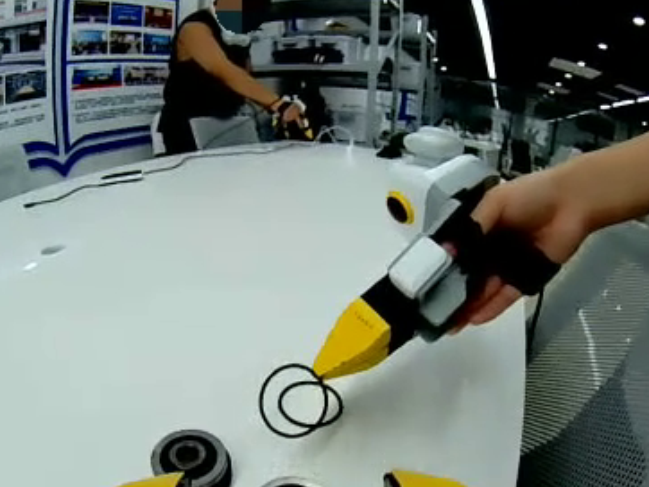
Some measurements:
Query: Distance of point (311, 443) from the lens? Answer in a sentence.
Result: It's about 20.3 centimeters away.
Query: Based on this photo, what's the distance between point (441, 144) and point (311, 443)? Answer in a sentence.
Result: It comes to 21.8 centimeters.
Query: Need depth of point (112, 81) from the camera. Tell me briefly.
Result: Looks like 206.7 centimeters.
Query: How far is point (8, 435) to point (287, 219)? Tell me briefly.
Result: Best guess: 50.4 centimeters.
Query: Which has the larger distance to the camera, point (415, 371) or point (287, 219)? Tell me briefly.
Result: Looks like point (287, 219).
